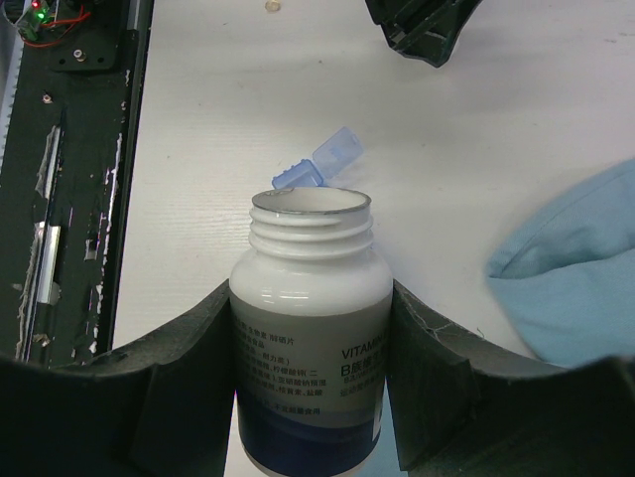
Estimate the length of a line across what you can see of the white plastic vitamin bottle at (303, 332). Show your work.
Actual span ~ 4.4 cm
Edge pixels: (235, 332), (387, 332)
Span in pixels = 387 - 235 = 152 px
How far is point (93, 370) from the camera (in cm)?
6.4
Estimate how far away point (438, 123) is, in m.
0.348
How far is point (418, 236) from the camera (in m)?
0.328
